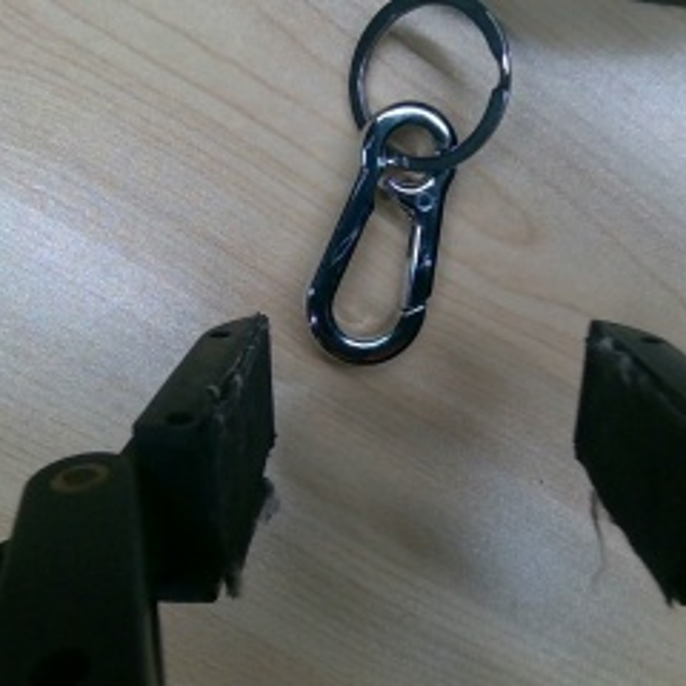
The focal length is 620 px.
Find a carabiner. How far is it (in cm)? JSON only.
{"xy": [421, 190], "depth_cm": 11.3}
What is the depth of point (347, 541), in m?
0.132
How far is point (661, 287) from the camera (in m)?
0.124
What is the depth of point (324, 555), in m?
0.133
